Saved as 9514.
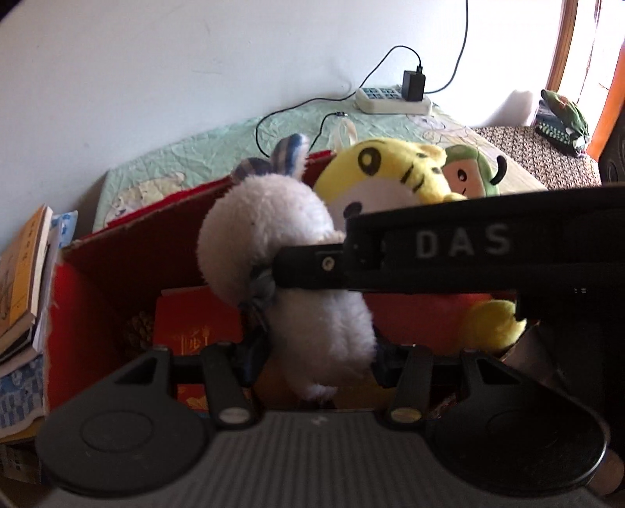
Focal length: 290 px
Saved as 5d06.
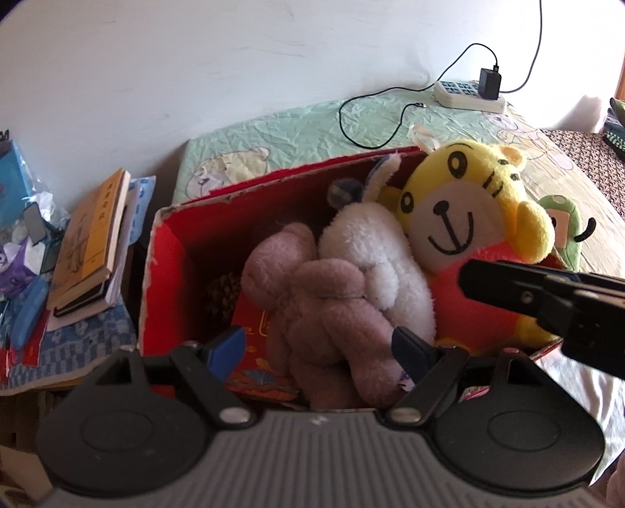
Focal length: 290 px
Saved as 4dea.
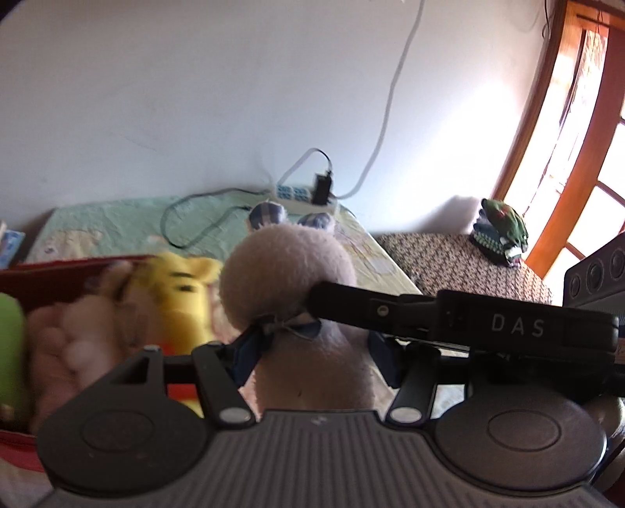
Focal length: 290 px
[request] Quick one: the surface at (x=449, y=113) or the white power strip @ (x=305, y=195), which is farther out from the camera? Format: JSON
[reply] {"value": "surface at (x=449, y=113)"}
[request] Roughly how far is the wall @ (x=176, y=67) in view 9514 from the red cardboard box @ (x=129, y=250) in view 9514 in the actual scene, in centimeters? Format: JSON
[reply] {"value_cm": 43.3}
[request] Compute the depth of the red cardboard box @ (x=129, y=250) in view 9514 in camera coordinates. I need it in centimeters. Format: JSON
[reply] {"value_cm": 19.1}
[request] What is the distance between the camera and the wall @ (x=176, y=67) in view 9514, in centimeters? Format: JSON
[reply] {"value_cm": 40.6}
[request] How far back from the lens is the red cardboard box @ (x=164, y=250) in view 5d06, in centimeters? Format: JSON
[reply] {"value_cm": 21.4}
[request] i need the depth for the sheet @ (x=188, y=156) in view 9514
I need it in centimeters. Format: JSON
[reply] {"value_cm": 46.9}
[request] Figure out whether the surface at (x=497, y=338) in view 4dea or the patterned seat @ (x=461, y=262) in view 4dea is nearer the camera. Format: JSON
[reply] {"value": "surface at (x=497, y=338) in view 4dea"}
